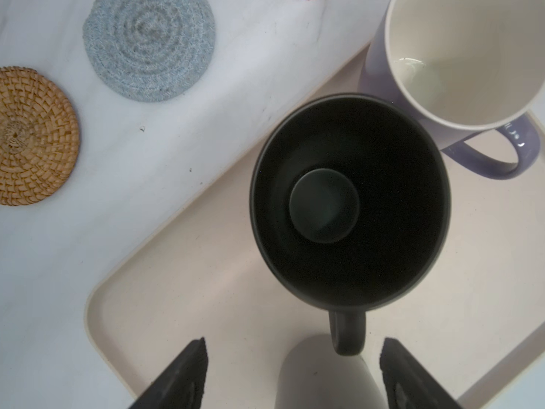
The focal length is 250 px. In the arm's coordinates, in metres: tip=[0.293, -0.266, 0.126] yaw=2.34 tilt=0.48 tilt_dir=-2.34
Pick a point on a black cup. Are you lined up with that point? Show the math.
Black cup: pixel (351, 195)
Spot straight below the gripper: (293, 280)
Offset right in the picture ~ 0.047 m
Offset up in the picture ~ 0.067 m
Picture right, in the arm's axes = (cos(yaw), sin(yaw)) = (cos(2.34), sin(2.34)) = (-0.696, 0.718)
Picture up, in the arm's axes = (-sin(yaw), cos(yaw)) = (-0.718, -0.696)
Move = offset right * picture right + offset up * picture up = 0.047 * (-0.696, 0.718) + 0.067 * (-0.718, -0.696) = (-0.081, -0.013) m
Target = tip + move = (0.293, -0.266) + (-0.081, -0.013) = (0.212, -0.279) m
Distance to move = sqrt((-0.081)**2 + (-0.013)**2) = 0.082 m
Lined up (within 0.02 m)? 0.082 >= 0.02, so no
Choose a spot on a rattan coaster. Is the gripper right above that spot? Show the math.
Rattan coaster: pixel (14, 130)
Spot straight below the gripper: (293, 280)
Offset right in the picture ~ -0.234 m
Offset up in the picture ~ 0.118 m
Picture right, in the arm's axes = (cos(yaw), sin(yaw)) = (cos(2.34), sin(2.34)) = (-0.696, 0.718)
Picture up, in the arm's axes = (-sin(yaw), cos(yaw)) = (-0.718, -0.696)
Move = offset right * picture right + offset up * picture up = -0.234 * (-0.696, 0.718) + 0.118 * (-0.718, -0.696) = (0.078, -0.250) m
Target = tip + move = (0.293, -0.266) + (0.078, -0.250) = (0.371, -0.516) m
Distance to move = sqrt(0.078**2 + (-0.250)**2) = 0.262 m
Lined up (within 0.02 m)? 0.262 >= 0.02, so no
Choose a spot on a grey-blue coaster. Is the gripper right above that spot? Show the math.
Grey-blue coaster: pixel (149, 38)
Spot straight below the gripper: (293, 280)
Offset right in the picture ~ -0.120 m
Offset up in the picture ~ 0.188 m
Picture right, in the arm's axes = (cos(yaw), sin(yaw)) = (cos(2.34), sin(2.34)) = (-0.696, 0.718)
Picture up, in the arm's axes = (-sin(yaw), cos(yaw)) = (-0.718, -0.696)
Move = offset right * picture right + offset up * picture up = -0.120 * (-0.696, 0.718) + 0.188 * (-0.718, -0.696) = (-0.051, -0.217) m
Target = tip + move = (0.293, -0.266) + (-0.051, -0.217) = (0.242, -0.483) m
Distance to move = sqrt((-0.051)**2 + (-0.217)**2) = 0.223 m
Lined up (within 0.02 m)? 0.223 >= 0.02, so no
